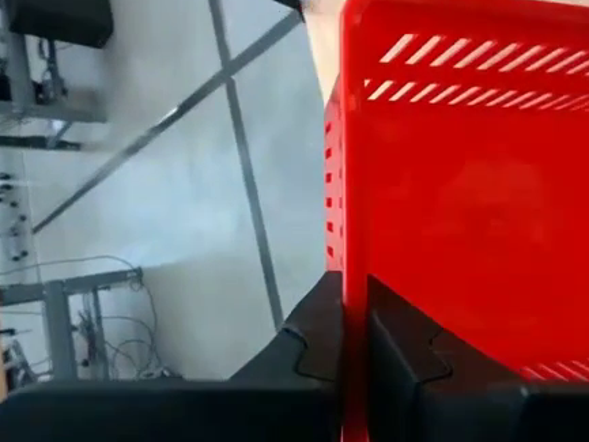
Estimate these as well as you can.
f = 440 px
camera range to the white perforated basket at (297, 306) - not visible
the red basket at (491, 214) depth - 0.6 feet
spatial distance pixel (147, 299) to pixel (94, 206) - 3.2 feet
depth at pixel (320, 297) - 0.3 feet
